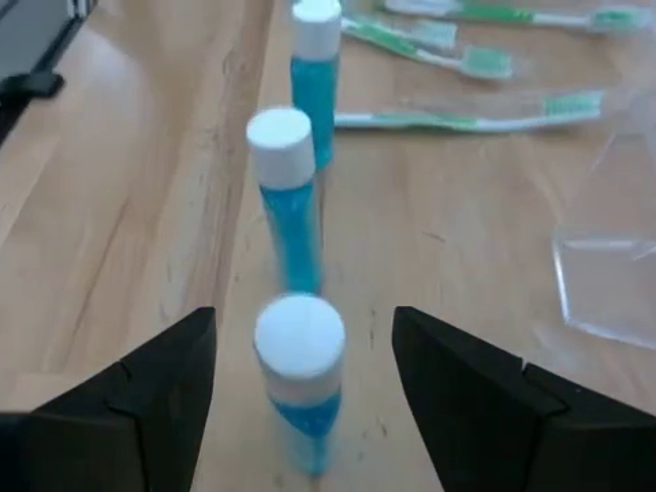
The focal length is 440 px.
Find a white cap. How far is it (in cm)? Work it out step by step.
Position in the image: (279, 125)
Opposite edges: (276, 108), (284, 189)
Apparent span = sqrt((284 - 276)**2 + (189 - 108)**2) = 81 px
Actual span ~ 2.8 cm
Distance = focal length * actual span / apparent span = 440 * 2.8 / 81 = 15.2 cm
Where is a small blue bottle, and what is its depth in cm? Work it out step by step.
Position in the image: (312, 62)
Opposite edges: (291, 86), (336, 86)
Apparent span = 336 - 291 = 45 px
Actual span ~ 2.2 cm
Distance = focal length * actual span / apparent span = 440 * 2.2 / 45 = 21.5 cm
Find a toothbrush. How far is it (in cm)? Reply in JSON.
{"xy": [617, 19], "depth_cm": 29.3}
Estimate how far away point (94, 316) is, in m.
0.219
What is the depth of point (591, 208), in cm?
22.0
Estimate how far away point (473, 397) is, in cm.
7.2
